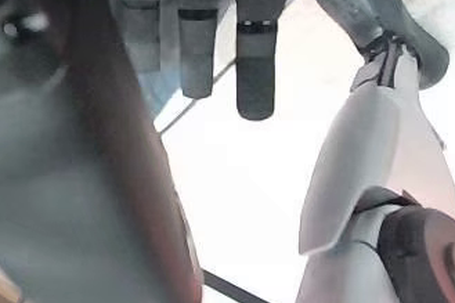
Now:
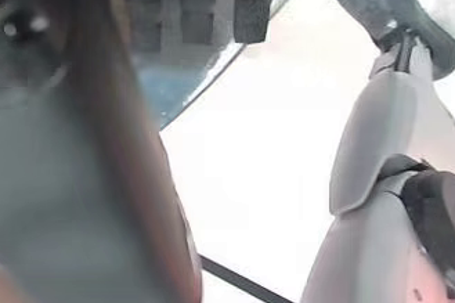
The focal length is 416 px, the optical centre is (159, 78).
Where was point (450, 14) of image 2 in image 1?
[439, 19]
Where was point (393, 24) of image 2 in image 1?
[378, 30]
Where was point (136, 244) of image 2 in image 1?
on the gripper
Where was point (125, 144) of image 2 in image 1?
on the gripper
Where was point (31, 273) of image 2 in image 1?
on the gripper
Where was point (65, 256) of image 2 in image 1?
on the gripper
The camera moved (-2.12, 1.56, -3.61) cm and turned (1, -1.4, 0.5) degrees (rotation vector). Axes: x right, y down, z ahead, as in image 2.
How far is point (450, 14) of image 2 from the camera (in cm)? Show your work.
In image 1: (439, 19)
Lens distortion: small
Without the rotation = (439, 19) rotated by (-1, 1.4, -0.5) degrees = (453, 23)
Parallax in y = 23 − 14 = 9 px, too small to triangulate
Depth by eye ≈ 52.6 cm
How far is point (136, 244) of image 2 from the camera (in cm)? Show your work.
In image 1: it moves with the camera, so can't triangulate
Depth by eye ≈ 6.5 cm
